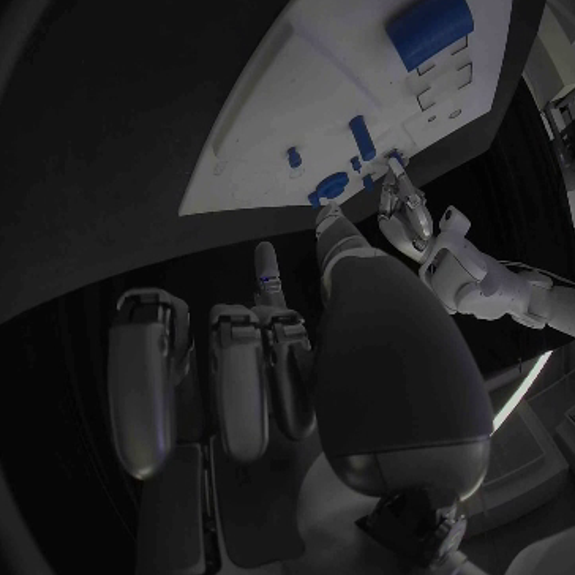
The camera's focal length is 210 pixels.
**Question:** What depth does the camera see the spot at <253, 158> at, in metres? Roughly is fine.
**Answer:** 0.19

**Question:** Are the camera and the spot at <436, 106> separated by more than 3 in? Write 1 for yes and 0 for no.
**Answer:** 1

